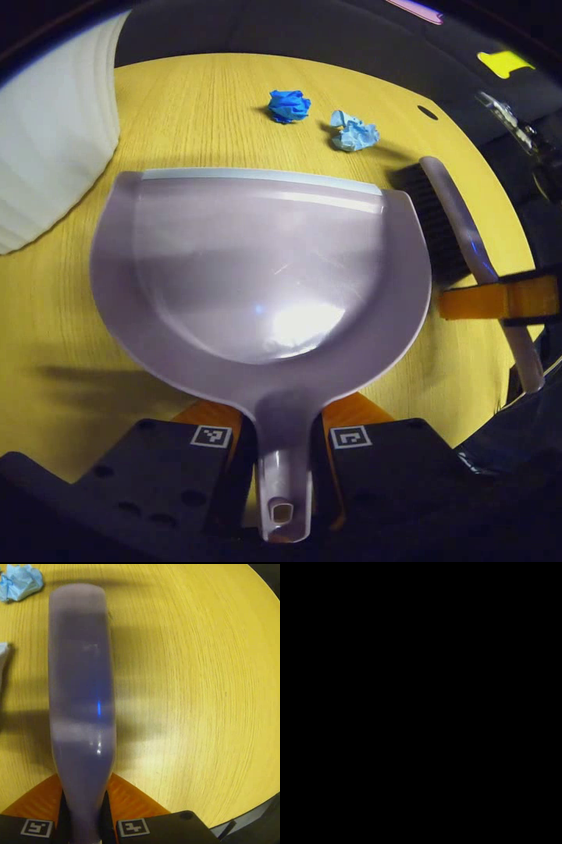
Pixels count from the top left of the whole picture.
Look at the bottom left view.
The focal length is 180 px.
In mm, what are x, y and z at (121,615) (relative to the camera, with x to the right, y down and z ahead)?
(-11, -87, 138)

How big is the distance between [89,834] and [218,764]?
150mm

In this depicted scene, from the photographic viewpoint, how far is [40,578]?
0.11 m

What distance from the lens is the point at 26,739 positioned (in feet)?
0.42

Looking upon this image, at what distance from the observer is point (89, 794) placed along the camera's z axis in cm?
8.7

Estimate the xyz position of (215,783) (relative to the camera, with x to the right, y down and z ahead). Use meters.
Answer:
(0.099, 0.102, 0.179)

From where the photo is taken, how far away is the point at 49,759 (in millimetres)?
134

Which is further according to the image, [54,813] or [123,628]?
[123,628]

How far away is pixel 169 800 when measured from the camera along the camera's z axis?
16.5cm

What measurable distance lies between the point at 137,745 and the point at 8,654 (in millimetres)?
147

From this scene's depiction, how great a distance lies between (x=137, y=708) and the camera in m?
0.15

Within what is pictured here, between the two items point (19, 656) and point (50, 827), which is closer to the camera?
point (50, 827)

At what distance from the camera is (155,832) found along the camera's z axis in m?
0.06

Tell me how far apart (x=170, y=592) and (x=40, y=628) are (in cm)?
13.6

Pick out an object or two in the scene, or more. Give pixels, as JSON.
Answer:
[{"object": "lilac plastic broom", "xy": [79, 690]}]

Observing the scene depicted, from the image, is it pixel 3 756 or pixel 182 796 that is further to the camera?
pixel 182 796

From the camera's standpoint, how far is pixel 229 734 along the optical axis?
17.4cm

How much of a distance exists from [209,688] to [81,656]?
0.406ft
